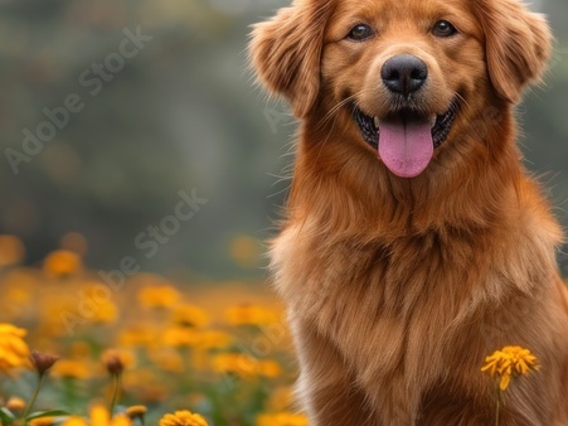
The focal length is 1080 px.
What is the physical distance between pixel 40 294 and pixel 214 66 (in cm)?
1452

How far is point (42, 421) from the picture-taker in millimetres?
2541

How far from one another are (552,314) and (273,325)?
237 centimetres

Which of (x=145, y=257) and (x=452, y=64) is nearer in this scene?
(x=452, y=64)

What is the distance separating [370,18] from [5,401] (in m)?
1.58

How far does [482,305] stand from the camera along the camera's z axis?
9.53 feet

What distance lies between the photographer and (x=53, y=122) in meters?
17.2

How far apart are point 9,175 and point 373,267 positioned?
14.6 metres

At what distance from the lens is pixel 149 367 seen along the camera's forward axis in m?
5.57

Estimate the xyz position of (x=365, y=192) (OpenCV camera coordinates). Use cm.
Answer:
(25, -6, 323)

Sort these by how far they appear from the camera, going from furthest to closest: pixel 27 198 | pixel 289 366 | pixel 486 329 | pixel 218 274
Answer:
pixel 218 274
pixel 27 198
pixel 289 366
pixel 486 329

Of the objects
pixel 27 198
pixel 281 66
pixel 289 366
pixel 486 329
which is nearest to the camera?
pixel 486 329

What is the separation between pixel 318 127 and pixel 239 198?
20699 millimetres

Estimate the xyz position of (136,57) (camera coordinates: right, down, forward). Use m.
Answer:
(-2.42, -2.58, 18.38)

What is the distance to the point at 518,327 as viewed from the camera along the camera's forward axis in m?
2.90

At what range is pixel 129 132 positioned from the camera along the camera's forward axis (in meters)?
18.7

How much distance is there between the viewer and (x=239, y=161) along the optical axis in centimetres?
2389

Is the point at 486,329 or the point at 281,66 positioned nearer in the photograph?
the point at 486,329

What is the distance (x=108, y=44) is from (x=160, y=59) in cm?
136

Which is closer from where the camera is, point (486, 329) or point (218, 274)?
point (486, 329)

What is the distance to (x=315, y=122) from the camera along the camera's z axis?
11.3ft

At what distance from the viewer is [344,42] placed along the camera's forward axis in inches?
134

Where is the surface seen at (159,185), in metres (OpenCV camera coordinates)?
(-2.09, -0.45, 18.64)
